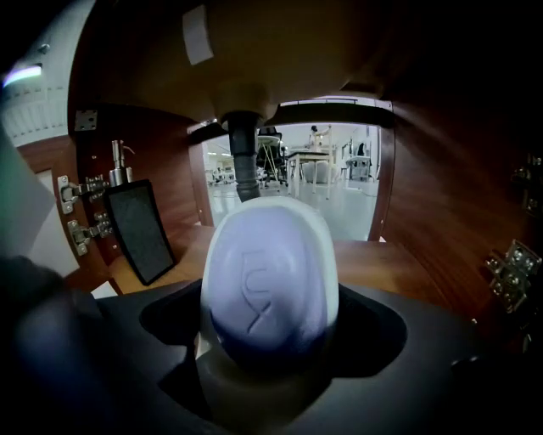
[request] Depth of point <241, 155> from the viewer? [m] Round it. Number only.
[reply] 0.16
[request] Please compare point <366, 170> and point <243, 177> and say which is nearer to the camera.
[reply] point <243, 177>
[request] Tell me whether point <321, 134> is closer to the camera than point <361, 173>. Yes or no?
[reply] Yes.
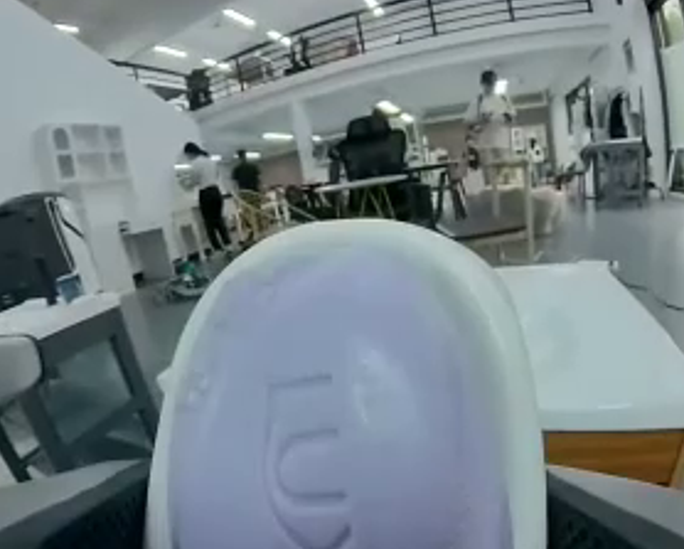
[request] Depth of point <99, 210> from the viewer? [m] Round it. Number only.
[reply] 3.59
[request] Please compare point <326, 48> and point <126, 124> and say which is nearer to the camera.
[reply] point <126, 124>
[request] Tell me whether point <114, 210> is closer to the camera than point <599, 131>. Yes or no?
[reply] Yes.
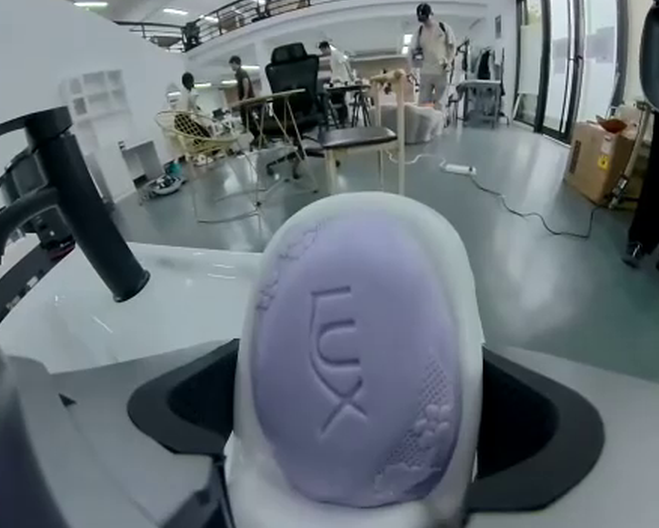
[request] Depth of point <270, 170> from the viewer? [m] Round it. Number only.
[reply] 1.97
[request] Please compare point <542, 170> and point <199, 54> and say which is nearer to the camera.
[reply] point <542, 170>
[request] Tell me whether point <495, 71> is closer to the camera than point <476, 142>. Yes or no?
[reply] No.
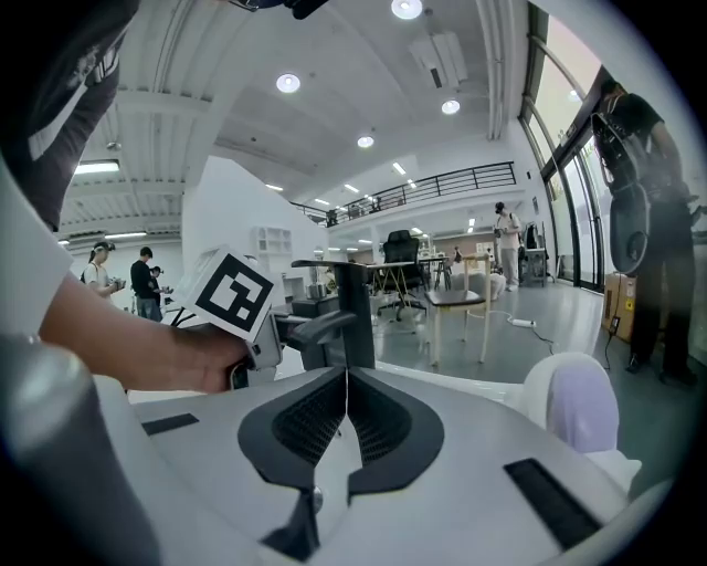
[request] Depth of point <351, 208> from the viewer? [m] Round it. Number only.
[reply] 6.98
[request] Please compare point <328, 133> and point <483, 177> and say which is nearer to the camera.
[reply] point <483, 177>
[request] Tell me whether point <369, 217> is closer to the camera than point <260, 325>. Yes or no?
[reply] No.
